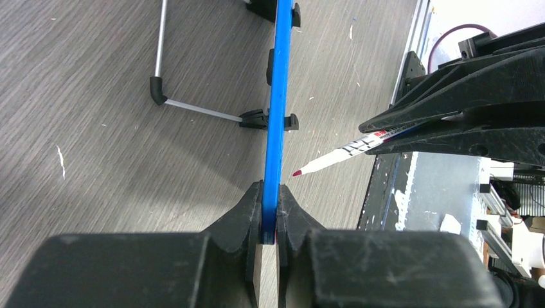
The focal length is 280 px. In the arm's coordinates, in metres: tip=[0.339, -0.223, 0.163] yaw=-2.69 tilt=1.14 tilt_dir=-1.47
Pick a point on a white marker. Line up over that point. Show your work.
White marker: at (367, 142)
Where the gripper would land: (177, 192)
Gap right in the image: about 0.088 m
Gap up in the image: about 0.035 m
Image right, in the arm's axes = (cos(yaw), sin(yaw)) = (cos(-2.69), sin(-2.69)) = (-0.900, -0.436)
Image up, in the arm's axes = (-sin(yaw), cos(yaw)) = (0.436, -0.900)
Move = gap right * image right + gap up * image up = 0.088 * (-0.900, -0.436) + 0.035 * (0.436, -0.900) = (-0.064, -0.070) m
Target = tip + move = (0.339, -0.223) + (-0.064, -0.070) = (0.275, -0.293) m
Length of the move = sqrt((-0.064)^2 + (-0.070)^2) = 0.095 m
Lined up to begin with (within 0.02 m)? 0.095 >= 0.02, so no
